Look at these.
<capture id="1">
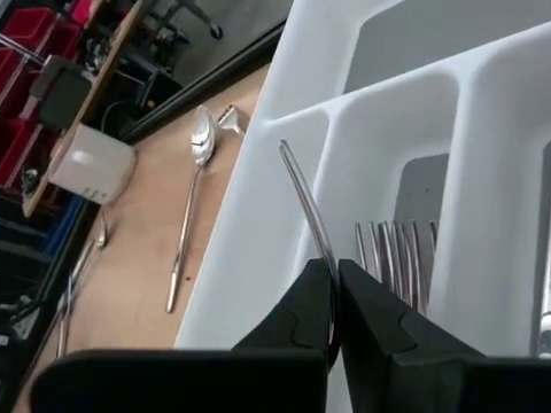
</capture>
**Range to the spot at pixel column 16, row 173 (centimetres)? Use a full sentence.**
From the viewpoint of this photo, the spot at pixel column 16, row 173 is 319.1 cm away.

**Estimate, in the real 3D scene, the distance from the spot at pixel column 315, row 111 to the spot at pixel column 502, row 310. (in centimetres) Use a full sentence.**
The spot at pixel column 315, row 111 and the spot at pixel column 502, row 310 are 12.0 cm apart.

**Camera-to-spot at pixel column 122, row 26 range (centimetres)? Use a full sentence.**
From the viewpoint of this photo, the spot at pixel column 122, row 26 is 290.7 cm away.

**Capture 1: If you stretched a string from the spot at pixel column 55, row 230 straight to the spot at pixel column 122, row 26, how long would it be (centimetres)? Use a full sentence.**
As the crow flies, the spot at pixel column 55, row 230 to the spot at pixel column 122, row 26 is 162.2 cm.

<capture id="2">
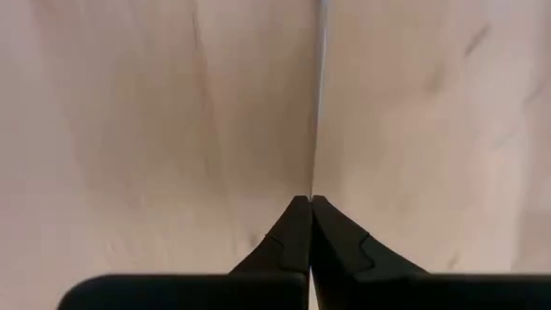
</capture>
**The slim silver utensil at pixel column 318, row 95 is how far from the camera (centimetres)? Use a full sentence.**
The distance between the camera and the slim silver utensil at pixel column 318, row 95 comes out to 11.3 cm.

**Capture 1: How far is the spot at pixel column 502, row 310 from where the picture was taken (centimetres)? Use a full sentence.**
From where the picture was taken, the spot at pixel column 502, row 310 is about 11.2 cm away.

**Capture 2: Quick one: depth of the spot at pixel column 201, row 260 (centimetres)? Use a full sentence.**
The distance between the lens and the spot at pixel column 201, row 260 is 12.0 cm.

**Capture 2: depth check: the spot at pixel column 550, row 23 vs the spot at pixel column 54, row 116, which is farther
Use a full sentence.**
In terms of distance to the camera, between the spot at pixel column 550, row 23 and the spot at pixel column 54, row 116 the larger belongs to the spot at pixel column 550, row 23.

